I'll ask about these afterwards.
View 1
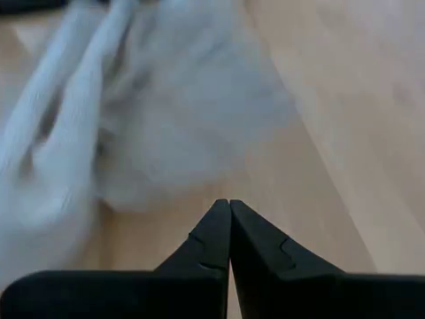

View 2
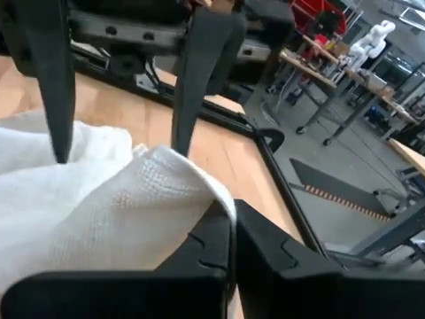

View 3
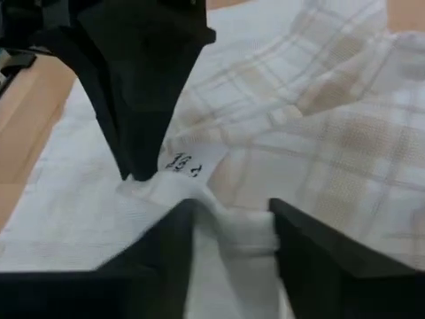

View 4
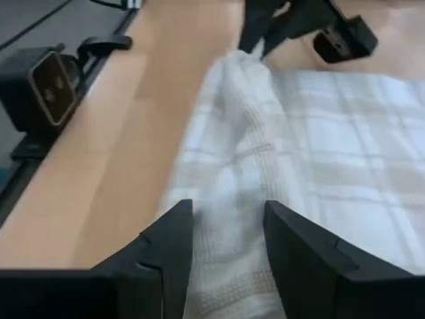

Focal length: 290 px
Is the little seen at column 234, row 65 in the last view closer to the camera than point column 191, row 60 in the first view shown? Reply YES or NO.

YES.

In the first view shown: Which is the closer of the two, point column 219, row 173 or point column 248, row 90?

point column 219, row 173

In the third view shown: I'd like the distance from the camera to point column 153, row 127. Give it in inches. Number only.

5.4

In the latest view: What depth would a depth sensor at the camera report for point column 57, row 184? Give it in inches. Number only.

6.9

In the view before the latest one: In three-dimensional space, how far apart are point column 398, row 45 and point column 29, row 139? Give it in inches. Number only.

14.6

